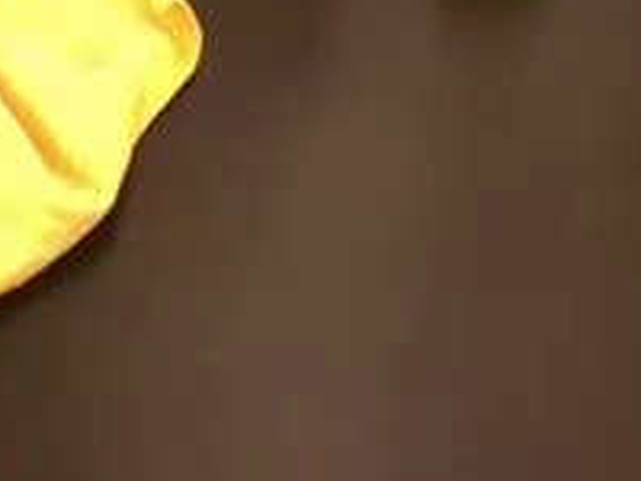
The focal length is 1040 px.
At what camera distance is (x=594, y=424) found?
0.365 meters

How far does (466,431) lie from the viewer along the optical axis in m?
0.355

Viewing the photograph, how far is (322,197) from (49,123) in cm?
10.2

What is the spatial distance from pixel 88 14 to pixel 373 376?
165 millimetres

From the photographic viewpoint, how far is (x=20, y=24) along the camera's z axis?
0.360 m

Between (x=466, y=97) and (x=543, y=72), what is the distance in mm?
36

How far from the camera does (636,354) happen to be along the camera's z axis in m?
0.380

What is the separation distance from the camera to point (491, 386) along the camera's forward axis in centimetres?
36.4

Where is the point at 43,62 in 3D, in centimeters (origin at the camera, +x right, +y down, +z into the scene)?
(-9.5, -6.0, 35.4)

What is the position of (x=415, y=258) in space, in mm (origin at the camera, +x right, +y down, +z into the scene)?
(33, 7, 382)

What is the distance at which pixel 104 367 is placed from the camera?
34.3 centimetres

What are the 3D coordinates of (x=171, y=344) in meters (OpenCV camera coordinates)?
(-0.051, 0.036, 0.351)

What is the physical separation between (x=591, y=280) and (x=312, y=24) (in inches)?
5.76

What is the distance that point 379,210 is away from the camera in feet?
1.276

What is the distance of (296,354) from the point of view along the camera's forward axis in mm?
357

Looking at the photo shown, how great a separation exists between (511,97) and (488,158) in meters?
0.030

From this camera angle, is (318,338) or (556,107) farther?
(556,107)

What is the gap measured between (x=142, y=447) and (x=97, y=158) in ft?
0.324

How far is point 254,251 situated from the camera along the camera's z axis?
372mm

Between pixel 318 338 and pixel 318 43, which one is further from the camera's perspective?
pixel 318 43
